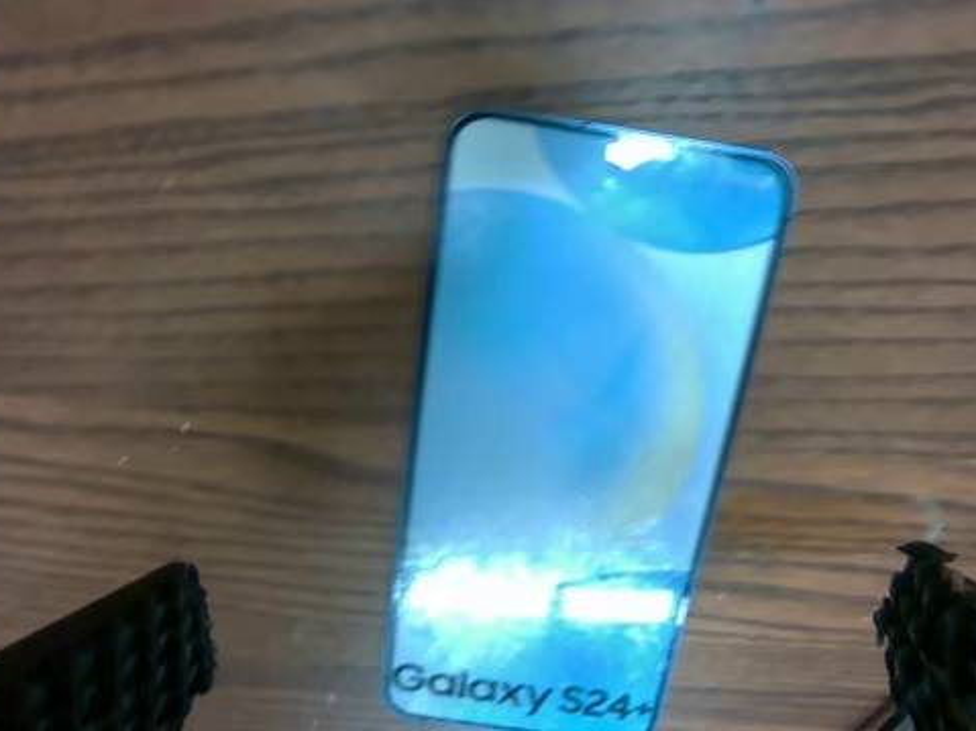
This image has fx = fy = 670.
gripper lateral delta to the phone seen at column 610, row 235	Right: 2 cm.
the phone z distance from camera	14 cm.
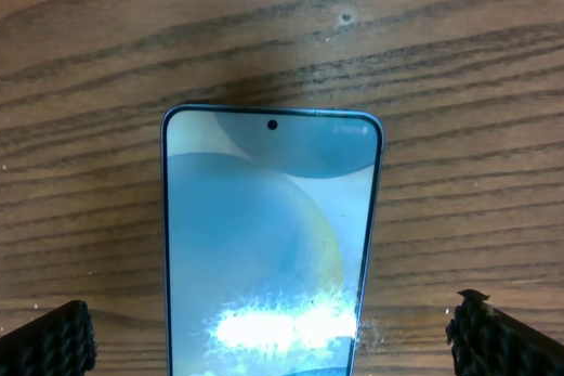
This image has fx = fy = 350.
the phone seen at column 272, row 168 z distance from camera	12 cm.
